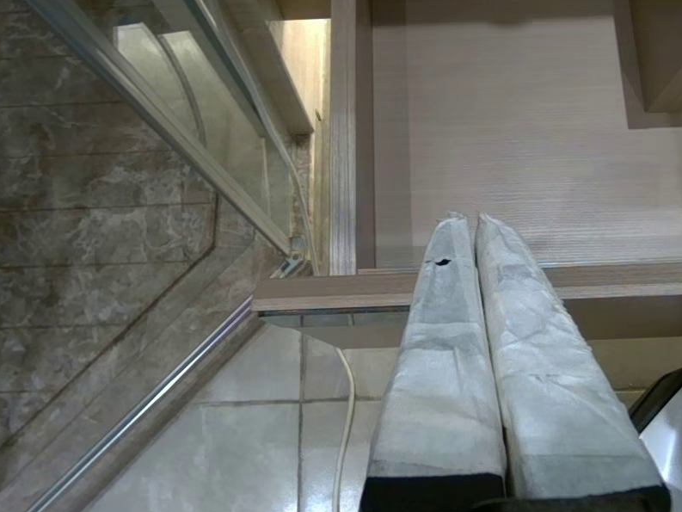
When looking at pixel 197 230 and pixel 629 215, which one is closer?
pixel 629 215

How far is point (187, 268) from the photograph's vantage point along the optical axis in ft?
2.25

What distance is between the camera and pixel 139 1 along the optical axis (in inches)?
13.73

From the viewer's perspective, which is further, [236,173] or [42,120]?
[42,120]

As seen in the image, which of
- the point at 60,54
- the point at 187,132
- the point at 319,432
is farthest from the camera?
the point at 60,54

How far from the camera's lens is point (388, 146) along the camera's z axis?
1.533ft

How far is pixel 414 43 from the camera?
0.48 m

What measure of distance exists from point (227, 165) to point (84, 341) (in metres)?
0.34

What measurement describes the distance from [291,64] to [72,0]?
31.3cm

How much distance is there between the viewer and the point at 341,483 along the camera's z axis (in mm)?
613

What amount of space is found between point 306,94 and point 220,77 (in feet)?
0.61

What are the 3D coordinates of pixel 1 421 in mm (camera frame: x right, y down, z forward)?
(-368, 182, 674)

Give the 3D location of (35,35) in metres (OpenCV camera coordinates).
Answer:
(-0.384, -0.281, 0.780)

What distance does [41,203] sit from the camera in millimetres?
734

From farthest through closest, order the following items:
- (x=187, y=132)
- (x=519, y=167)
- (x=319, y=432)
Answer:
(x=319, y=432)
(x=519, y=167)
(x=187, y=132)

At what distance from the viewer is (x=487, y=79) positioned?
46.5 centimetres

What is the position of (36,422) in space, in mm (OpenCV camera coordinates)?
(-329, 184, 667)

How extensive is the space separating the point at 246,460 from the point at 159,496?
0.323ft

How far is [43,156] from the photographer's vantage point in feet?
2.46

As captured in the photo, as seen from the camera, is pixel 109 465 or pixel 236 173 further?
pixel 109 465

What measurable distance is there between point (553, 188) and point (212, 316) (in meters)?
0.40

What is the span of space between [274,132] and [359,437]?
0.34 metres

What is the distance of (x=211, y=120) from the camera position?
44.0 cm
